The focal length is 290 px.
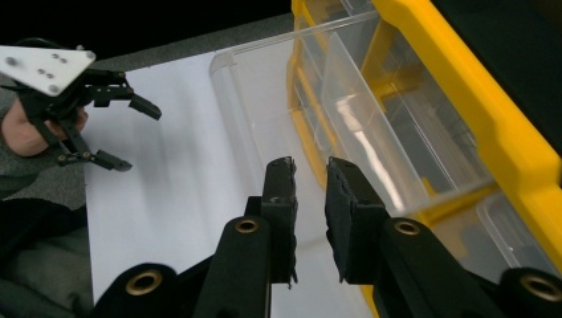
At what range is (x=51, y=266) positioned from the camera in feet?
1.53

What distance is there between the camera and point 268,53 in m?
0.18

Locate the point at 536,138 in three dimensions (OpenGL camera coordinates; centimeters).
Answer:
(10.7, 0.9, -12.0)

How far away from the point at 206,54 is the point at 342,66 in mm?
435

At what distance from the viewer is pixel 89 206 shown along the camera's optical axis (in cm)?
42.5

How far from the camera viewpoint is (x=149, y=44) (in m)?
1.27

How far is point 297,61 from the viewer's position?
0.20 m

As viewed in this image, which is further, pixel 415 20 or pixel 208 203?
pixel 208 203

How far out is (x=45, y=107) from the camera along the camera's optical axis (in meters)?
0.31

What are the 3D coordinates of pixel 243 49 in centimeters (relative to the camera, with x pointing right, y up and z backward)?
(-2.3, 6.6, -17.3)

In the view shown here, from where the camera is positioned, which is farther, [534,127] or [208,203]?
[208,203]

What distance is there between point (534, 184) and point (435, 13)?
3.78 inches

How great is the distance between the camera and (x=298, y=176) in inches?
17.78

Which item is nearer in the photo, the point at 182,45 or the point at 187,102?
the point at 187,102

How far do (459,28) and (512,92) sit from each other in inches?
1.67

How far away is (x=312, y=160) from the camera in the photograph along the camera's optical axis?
1.438 ft

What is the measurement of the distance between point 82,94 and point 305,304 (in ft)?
1.24
